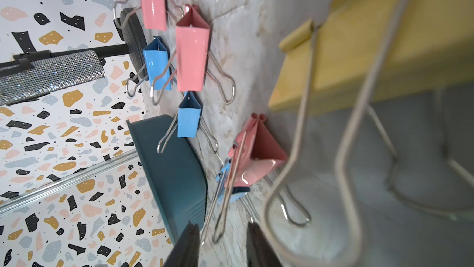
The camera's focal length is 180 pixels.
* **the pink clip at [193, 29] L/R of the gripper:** left
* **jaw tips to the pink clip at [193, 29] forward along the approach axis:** 58 mm
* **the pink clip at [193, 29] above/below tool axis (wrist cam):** up by 89 mm
